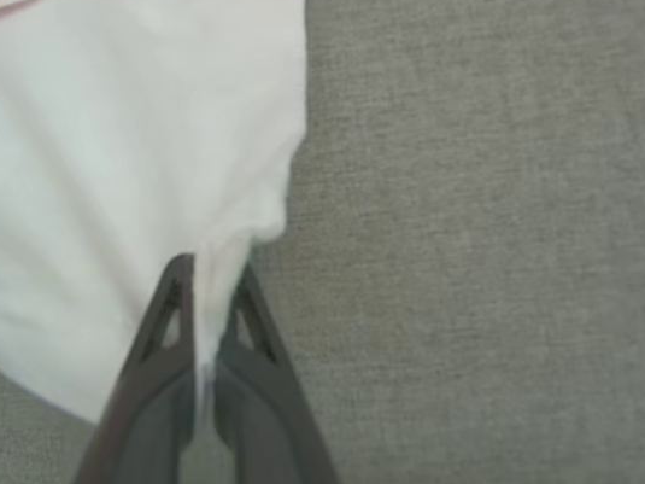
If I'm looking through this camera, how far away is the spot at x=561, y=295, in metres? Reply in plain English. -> The camera is separated from the spot at x=561, y=295 by 0.166 m.
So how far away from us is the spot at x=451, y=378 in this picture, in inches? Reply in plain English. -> From where the picture was taken, the spot at x=451, y=378 is about 6.4 in away.
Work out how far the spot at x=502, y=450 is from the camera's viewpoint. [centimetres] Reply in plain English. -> The range from the camera to the spot at x=502, y=450 is 16.4 cm.
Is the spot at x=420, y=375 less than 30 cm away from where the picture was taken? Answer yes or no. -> Yes
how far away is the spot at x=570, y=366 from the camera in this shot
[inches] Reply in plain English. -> Along the camera's viewing axis, the spot at x=570, y=366 is 6.5 in out.
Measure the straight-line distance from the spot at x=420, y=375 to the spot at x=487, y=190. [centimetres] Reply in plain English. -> From the spot at x=420, y=375 to the spot at x=487, y=190 it is 5.2 cm.
